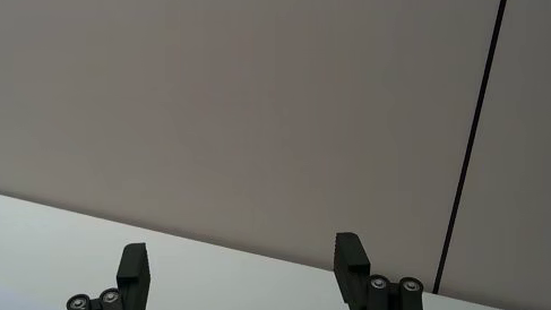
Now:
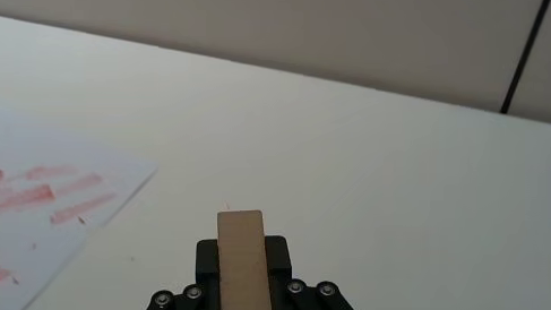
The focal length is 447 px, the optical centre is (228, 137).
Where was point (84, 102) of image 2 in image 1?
[90, 286]
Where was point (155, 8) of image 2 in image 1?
[150, 198]
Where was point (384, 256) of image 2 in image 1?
out of view
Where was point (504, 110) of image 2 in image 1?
[435, 290]
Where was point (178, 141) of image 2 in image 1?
out of view
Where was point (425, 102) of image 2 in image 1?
hidden
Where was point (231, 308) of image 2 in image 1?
out of view
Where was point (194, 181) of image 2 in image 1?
out of view
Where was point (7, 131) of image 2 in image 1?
out of view
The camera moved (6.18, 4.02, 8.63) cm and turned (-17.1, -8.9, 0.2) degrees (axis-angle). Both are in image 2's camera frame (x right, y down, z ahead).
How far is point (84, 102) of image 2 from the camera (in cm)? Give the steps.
In image 1: (90, 286)
Lens distortion: small
Corrected for the turn = (90, 286) rotated by (17.1, 8.9, -0.2) degrees = (169, 145)
Disparity in x = 169 - 84 = 85 px
Pixels from centre = 169 - 228 = -59 px
Depth = (focal length · move right - pixels from centre · move ahead) / disparity = (447 · 6.18 - (-59) · 8.63) / 85 = (2762.46 - (-509.17)) / 85 = 3271.63 / 85 = 38.5 cm
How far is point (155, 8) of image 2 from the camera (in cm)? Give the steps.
In image 1: (150, 198)
Lens distortion: small
Corrected for the turn = (150, 198) rotated by (17.1, 8.9, -0.2) degrees = (221, 64)
Disparity in x = 221 - 155 = 66 px
Pixels from centre = 221 - 228 = -7 px
Depth = (focal length · move right - pixels from centre · move ahead) / disparity = (447 · 6.18 - (-7) · 8.63) / 66 = (2762.46 - (-60.41)) / 66 = 2822.87 / 66 = 42.8 cm
